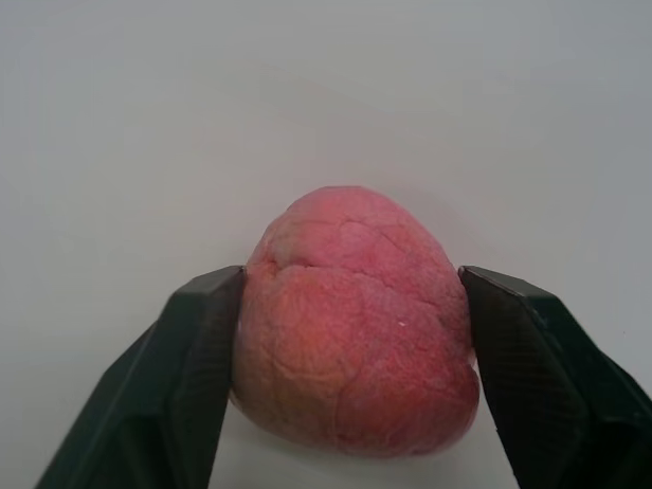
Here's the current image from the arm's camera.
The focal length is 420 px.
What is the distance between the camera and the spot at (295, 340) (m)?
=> approximately 0.074 m
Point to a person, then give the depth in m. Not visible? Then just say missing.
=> missing
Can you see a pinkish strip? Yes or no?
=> no
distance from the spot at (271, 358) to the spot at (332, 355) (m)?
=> approximately 0.011 m
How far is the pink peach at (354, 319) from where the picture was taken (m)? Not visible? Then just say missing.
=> approximately 0.075 m
